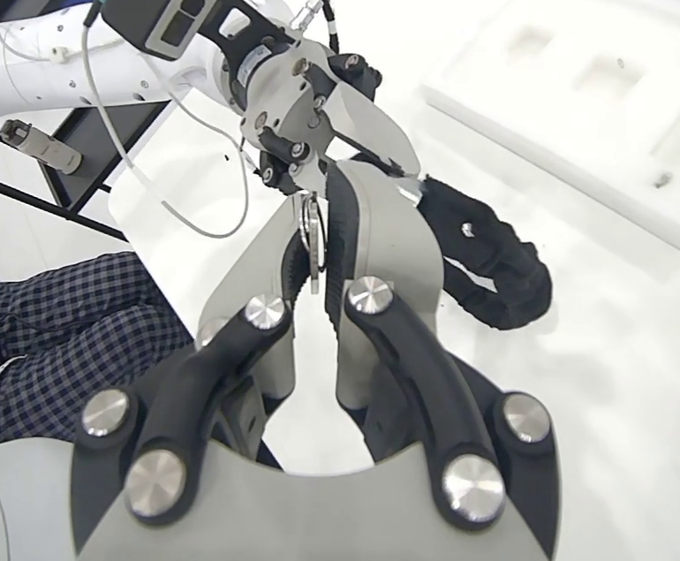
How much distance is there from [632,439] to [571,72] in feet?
1.11

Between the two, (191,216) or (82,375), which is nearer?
(191,216)

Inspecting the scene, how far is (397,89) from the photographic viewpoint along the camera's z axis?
19.93 inches

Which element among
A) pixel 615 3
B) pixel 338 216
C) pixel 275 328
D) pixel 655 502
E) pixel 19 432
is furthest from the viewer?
pixel 19 432

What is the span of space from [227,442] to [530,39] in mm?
502

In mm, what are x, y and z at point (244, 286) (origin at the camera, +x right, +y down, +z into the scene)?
(-22, 1, 97)

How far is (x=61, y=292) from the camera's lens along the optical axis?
2.580 feet

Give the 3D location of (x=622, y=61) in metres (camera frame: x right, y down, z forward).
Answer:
(0.280, -0.211, 0.375)

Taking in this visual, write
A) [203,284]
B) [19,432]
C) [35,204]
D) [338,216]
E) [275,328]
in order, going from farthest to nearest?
[35,204] > [19,432] > [203,284] > [338,216] > [275,328]

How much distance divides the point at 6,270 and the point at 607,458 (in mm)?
2151

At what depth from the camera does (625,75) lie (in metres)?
0.37

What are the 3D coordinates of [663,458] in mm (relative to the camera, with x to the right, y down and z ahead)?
(247, 138, 341)

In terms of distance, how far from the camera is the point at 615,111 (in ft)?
1.22

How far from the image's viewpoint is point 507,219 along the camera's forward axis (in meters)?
0.42

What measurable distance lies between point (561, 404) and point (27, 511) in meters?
0.44

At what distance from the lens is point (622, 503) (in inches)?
13.67

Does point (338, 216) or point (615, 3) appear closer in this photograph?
point (338, 216)

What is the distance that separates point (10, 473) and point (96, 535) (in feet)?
1.34

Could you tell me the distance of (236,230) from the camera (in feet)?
1.82

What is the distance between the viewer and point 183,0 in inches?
6.88

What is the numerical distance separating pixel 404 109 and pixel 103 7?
0.39m

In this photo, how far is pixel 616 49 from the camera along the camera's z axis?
0.38m
